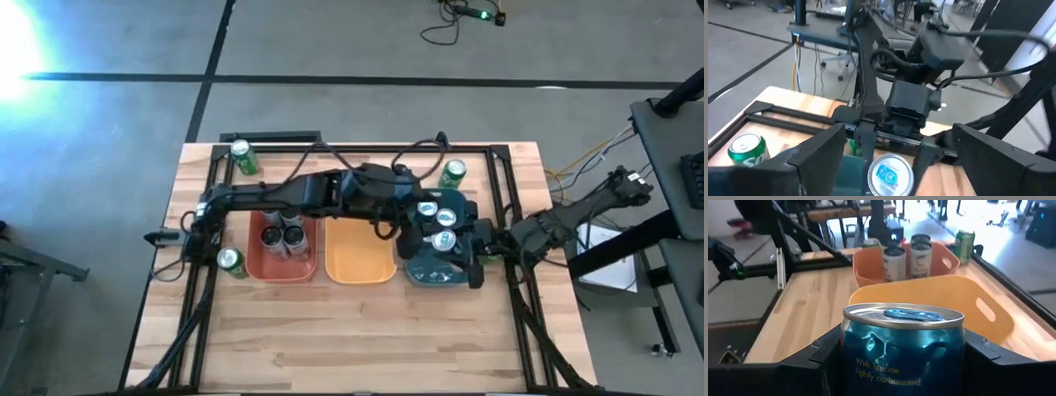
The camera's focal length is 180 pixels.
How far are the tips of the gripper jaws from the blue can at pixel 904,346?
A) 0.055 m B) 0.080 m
A) 0.055 m
